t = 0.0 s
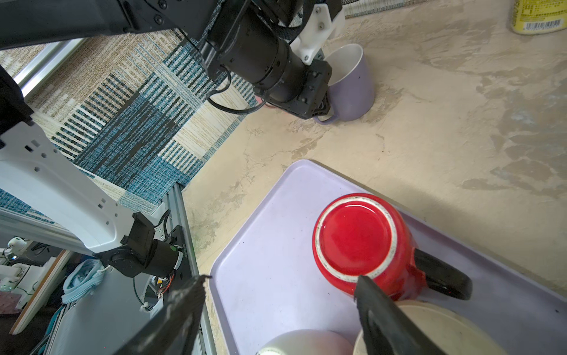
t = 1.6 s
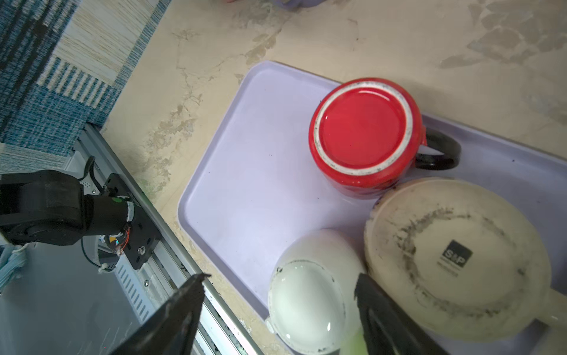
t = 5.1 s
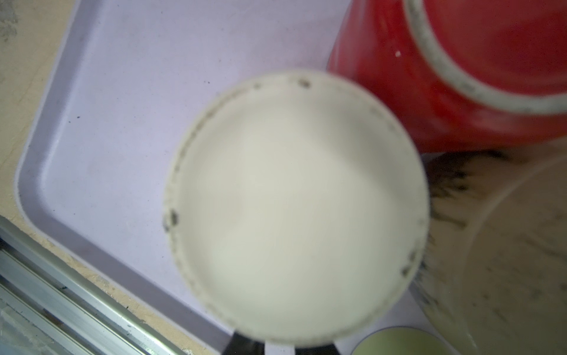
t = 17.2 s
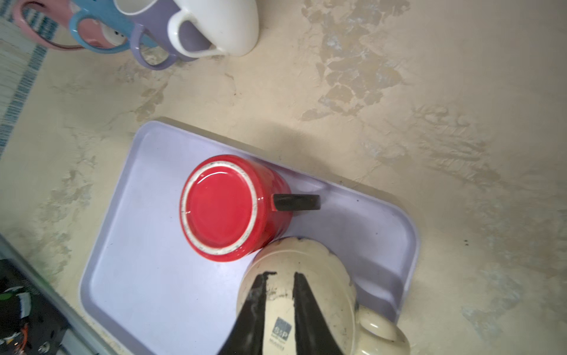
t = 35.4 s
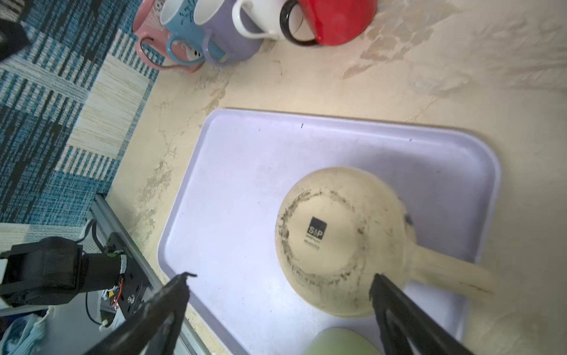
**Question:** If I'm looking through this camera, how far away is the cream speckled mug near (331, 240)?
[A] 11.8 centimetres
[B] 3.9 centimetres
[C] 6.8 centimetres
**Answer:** [A] 11.8 centimetres

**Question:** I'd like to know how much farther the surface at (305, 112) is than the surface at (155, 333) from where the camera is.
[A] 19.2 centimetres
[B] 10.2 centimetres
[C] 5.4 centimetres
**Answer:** [A] 19.2 centimetres

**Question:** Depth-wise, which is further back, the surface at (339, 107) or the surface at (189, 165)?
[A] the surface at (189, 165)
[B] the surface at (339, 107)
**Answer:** [A] the surface at (189, 165)

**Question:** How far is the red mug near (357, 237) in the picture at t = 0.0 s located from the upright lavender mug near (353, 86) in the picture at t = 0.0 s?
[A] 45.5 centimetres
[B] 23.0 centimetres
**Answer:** [B] 23.0 centimetres

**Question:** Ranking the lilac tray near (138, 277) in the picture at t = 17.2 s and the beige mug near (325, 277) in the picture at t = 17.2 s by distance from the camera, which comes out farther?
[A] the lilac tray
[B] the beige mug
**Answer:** [A] the lilac tray

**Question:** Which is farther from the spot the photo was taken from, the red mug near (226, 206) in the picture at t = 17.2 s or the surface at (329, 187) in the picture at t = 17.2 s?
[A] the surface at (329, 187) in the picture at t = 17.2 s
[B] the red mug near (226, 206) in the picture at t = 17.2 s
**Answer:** [A] the surface at (329, 187) in the picture at t = 17.2 s

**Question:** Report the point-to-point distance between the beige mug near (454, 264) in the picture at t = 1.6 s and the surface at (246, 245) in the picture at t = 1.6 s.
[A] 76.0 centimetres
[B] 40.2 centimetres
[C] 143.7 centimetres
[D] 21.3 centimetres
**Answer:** [D] 21.3 centimetres

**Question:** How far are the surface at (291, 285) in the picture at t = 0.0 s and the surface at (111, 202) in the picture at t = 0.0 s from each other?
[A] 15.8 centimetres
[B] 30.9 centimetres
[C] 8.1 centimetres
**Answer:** [B] 30.9 centimetres

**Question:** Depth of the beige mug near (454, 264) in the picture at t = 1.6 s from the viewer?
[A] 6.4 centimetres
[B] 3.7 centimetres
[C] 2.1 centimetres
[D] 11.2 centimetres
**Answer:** [D] 11.2 centimetres

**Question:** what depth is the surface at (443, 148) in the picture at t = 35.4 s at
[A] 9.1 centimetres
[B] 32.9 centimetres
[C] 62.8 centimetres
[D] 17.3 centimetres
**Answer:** [D] 17.3 centimetres

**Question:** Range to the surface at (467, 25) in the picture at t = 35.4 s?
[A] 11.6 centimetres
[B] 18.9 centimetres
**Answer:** [B] 18.9 centimetres

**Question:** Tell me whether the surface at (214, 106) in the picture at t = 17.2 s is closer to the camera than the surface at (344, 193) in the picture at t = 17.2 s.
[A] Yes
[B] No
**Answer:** [B] No

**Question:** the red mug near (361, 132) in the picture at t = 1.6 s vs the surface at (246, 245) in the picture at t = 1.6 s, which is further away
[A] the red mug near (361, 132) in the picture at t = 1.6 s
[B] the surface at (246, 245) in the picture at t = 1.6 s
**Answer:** [B] the surface at (246, 245) in the picture at t = 1.6 s

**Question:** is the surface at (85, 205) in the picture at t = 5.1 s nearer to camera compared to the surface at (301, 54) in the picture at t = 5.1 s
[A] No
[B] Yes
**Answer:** [A] No

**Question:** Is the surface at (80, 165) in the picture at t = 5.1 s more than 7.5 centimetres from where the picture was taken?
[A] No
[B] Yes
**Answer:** [B] Yes

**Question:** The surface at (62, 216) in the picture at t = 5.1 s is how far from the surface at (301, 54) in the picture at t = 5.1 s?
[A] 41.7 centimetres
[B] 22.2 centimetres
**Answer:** [B] 22.2 centimetres

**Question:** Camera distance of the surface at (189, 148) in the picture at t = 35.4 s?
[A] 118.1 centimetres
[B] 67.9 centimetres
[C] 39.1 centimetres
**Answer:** [C] 39.1 centimetres

